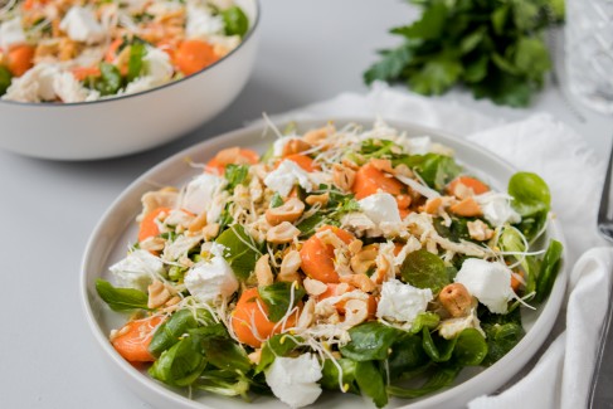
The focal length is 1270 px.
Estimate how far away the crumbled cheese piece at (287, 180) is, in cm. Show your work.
Edges: (278, 164), (310, 190)
Actual size ≈ 2.4 cm
Size in the image = √((310 − 278)² + (190 − 164)²) = 41 px
Distance from the camera = focal length × actual size / size in the image = 1270 × 2.4 / 41 = 74.3 cm
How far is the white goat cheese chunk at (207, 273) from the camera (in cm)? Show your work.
Edges: (224, 246), (186, 289)
Actual size ≈ 3.0 cm
Size in the image = √((224 − 186)² + (289 − 246)²) = 57 px
Distance from the camera = focal length × actual size / size in the image = 1270 × 3.0 / 57 = 66.8 cm
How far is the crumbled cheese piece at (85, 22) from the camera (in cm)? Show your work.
Edges: (69, 9), (101, 40)
Actual size ≈ 3.1 cm
Size in the image = √((101 − 69)² + (40 − 9)²) = 45 px
Distance from the camera = focal length × actual size / size in the image = 1270 × 3.1 / 45 = 87.5 cm
